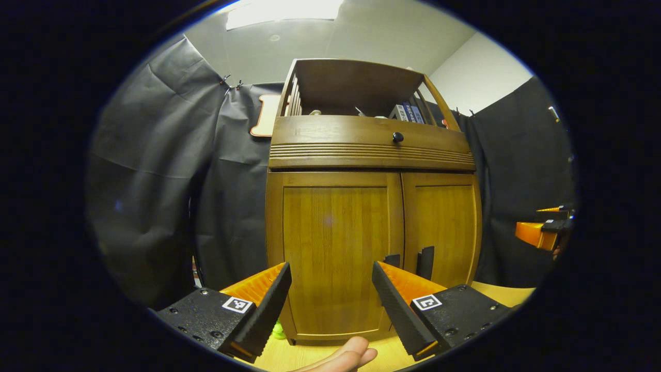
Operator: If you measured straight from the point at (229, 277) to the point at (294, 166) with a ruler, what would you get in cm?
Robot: 66.1 cm
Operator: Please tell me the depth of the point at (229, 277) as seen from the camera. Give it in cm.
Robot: 53.6 cm
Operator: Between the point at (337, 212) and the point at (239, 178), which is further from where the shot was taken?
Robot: the point at (239, 178)
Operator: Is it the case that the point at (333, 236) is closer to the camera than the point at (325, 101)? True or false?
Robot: true
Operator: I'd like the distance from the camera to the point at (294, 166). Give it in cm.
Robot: 30.4 cm
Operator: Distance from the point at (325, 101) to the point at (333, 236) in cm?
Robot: 71.8 cm
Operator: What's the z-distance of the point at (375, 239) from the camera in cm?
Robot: 29.4 cm
